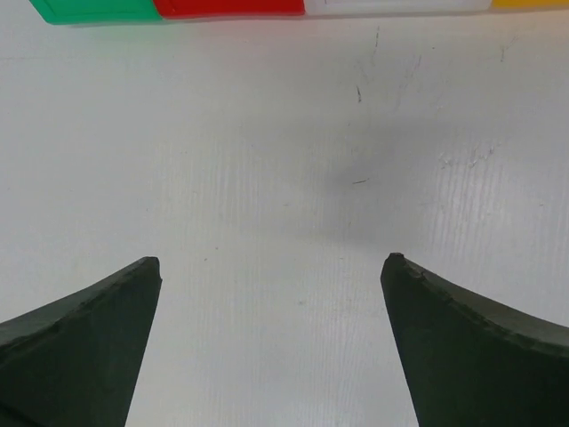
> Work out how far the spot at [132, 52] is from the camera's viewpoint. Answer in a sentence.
From the lens, the spot at [132, 52] is about 352 millimeters away.
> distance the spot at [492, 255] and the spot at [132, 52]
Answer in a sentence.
The direct distance between the spot at [492, 255] and the spot at [132, 52] works out to 353 millimeters.
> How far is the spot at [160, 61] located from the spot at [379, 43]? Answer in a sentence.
In the real scene, the spot at [160, 61] and the spot at [379, 43] are separated by 192 millimeters, point to point.
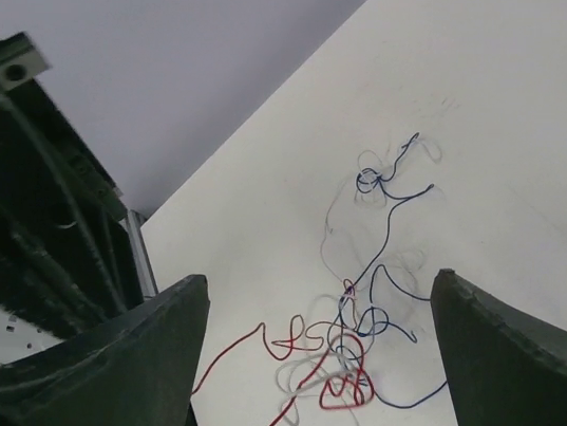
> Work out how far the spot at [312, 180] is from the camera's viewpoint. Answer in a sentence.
From the lens, the spot at [312, 180] is about 614 millimeters away.
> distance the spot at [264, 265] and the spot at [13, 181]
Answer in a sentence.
The direct distance between the spot at [264, 265] and the spot at [13, 181] works out to 460 millimeters.
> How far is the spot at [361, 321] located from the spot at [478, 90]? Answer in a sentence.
In the real scene, the spot at [361, 321] and the spot at [478, 90] are separated by 297 millimeters, point to point.
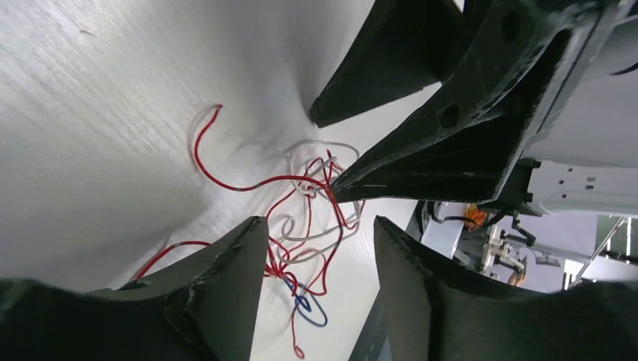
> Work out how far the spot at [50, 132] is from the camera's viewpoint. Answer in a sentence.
From the lens, the spot at [50, 132] is about 90 millimeters away.
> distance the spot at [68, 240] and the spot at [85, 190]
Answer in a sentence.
The direct distance between the spot at [68, 240] and the spot at [85, 190] works out to 16 millimeters.
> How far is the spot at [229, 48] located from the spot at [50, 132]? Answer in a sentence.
In the real scene, the spot at [229, 48] and the spot at [50, 132] are separated by 72 millimeters, point to point.
